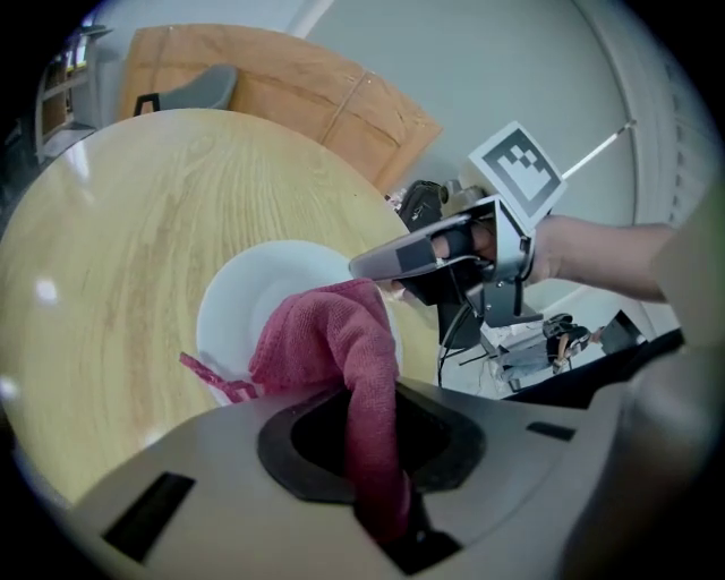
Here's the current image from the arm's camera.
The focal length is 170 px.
the depth at the spot at [352, 390] (centimeters)?

8.1 cm.

Tell me the distance from the viewpoint to the spot at [414, 146]. Use centimeters.

64.2 cm.

What's the z-distance of the spot at [467, 153] from the camera (centimeters)?

77.8 cm.

